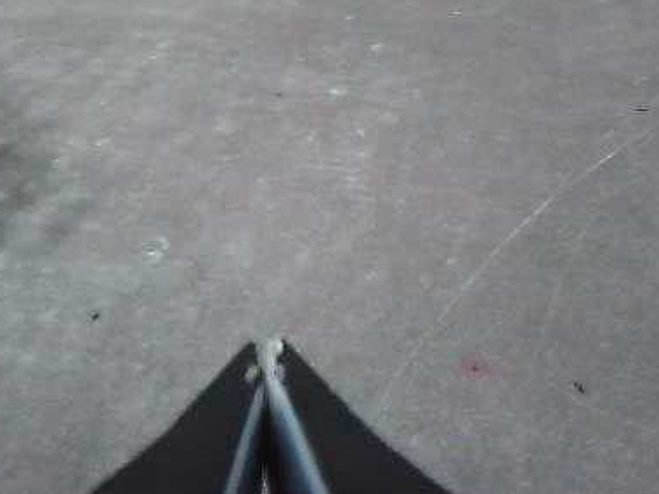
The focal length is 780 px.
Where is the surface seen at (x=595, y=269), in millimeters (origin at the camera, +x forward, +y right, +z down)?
(354, 116, 10)

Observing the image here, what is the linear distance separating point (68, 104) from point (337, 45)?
20.4 centimetres

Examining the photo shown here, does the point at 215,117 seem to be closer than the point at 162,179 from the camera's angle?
No

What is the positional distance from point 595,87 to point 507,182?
0.461 ft

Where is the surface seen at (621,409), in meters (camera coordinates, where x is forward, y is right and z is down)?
(0.288, 0.102, 0.057)

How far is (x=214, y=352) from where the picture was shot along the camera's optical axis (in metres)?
0.313

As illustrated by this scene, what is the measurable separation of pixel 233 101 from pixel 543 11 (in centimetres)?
28.2

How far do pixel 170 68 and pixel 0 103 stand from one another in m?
0.121

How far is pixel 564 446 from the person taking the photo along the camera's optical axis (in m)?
0.275

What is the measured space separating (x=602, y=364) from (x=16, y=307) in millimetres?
242

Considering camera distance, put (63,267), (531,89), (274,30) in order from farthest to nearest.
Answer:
(274,30) > (531,89) > (63,267)

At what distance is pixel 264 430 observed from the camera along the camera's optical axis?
4.51 inches

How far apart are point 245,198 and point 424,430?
0.572 feet

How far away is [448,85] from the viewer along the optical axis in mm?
520

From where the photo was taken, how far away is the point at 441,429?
282mm

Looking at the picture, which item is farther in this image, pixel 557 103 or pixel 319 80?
pixel 319 80

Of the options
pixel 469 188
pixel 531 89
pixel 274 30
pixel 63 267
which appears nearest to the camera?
pixel 63 267

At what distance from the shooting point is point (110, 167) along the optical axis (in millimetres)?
437

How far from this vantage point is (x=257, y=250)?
1.214 feet

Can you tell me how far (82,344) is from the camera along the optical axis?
0.317 metres

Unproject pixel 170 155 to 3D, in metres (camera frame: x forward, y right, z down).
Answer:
(0.448, -0.092, -0.054)

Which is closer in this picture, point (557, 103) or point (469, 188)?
point (469, 188)

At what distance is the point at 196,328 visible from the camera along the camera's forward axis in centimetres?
32.5
